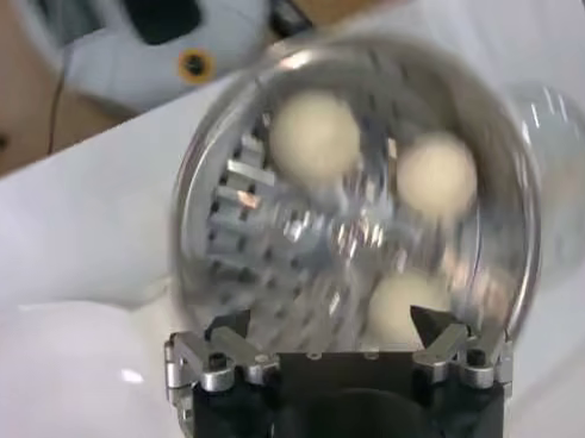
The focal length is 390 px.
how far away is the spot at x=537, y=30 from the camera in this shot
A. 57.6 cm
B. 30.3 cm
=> A
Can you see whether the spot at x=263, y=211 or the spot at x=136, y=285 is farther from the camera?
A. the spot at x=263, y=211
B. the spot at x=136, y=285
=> B
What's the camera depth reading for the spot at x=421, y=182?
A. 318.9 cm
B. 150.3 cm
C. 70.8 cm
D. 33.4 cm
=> D
